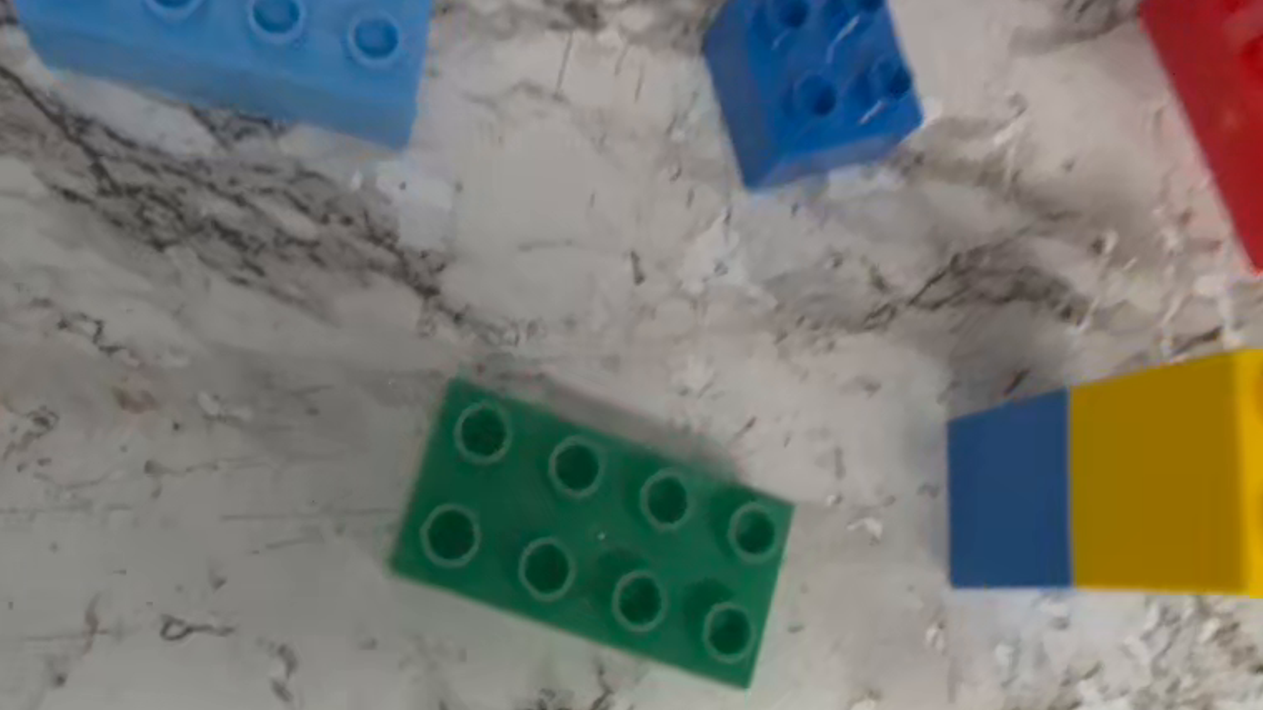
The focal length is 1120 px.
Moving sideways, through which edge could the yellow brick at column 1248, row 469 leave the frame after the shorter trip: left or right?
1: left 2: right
2
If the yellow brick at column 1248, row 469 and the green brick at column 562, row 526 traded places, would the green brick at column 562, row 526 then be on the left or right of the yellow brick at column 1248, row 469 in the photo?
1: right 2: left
1
